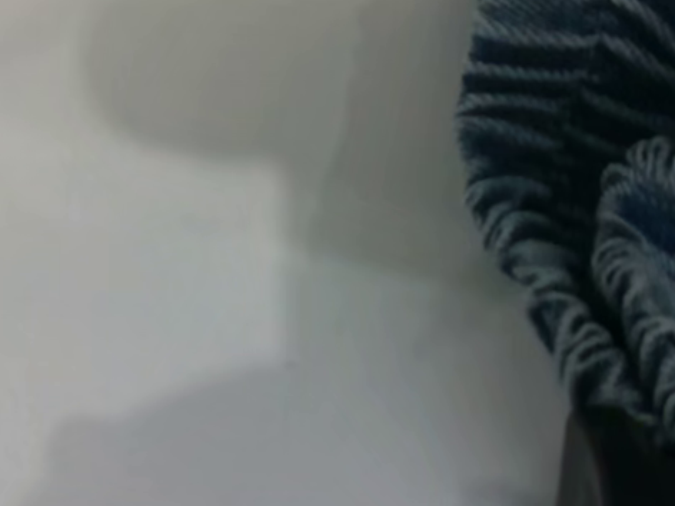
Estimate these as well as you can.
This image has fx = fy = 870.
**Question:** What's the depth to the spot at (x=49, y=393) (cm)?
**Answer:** 16.6 centimeters

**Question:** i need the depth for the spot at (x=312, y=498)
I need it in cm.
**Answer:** 17.2 centimeters

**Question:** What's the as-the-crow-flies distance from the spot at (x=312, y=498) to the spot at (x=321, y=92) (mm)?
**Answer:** 79 millimeters

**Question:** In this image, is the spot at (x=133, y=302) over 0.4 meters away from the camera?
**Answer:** no

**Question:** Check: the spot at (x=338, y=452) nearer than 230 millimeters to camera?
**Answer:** yes

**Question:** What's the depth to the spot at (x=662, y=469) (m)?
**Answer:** 0.109 meters

